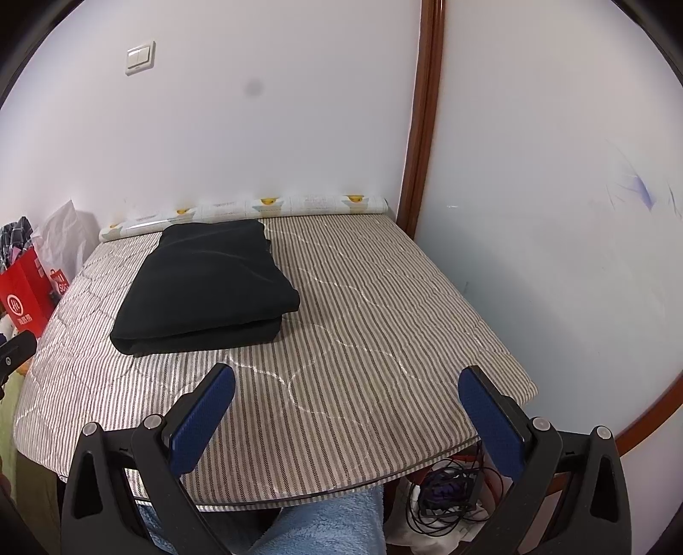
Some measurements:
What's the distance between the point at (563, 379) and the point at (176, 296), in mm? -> 688 mm
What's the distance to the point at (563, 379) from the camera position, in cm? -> 37.4 cm
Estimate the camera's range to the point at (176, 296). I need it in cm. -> 31.9 cm
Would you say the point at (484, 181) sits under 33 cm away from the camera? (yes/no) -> no
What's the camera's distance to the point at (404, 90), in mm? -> 578 mm
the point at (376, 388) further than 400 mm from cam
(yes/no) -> no
